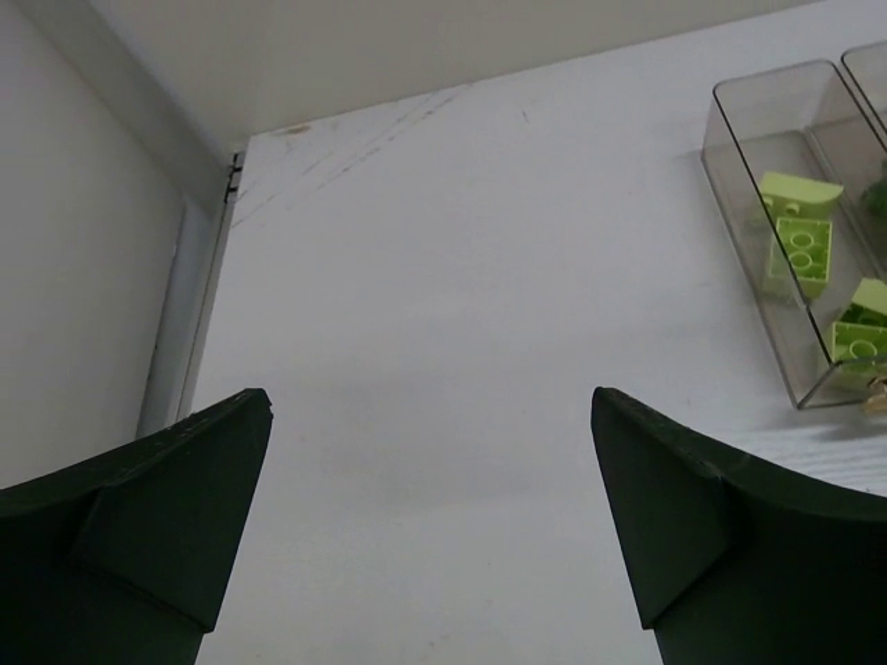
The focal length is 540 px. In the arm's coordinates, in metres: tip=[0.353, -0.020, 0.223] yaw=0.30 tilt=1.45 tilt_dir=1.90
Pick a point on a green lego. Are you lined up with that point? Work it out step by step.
Green lego: pixel (866, 311)
Where the gripper would land if it went straight down: (523, 547)
Offset right in the image: about 0.212 m
Offset up in the image: about 0.112 m
Image right, in the arm's axes = (cos(yaw), sin(yaw)) = (cos(0.30), sin(0.30)) = (0.955, 0.296)
Image up, in the arm's axes = (-sin(yaw), cos(yaw)) = (-0.296, 0.955)
Move = offset right * image right + offset up * image up = 0.212 * (0.955, 0.296) + 0.112 * (-0.296, 0.955) = (0.169, 0.170) m
New position = tip + move = (0.353, -0.020) + (0.169, 0.170) = (0.522, 0.150) m
Length of the move = sqrt(0.169^2 + 0.170^2) = 0.240 m
Lined up (within 0.02 m)? 0.240 >= 0.02, so no
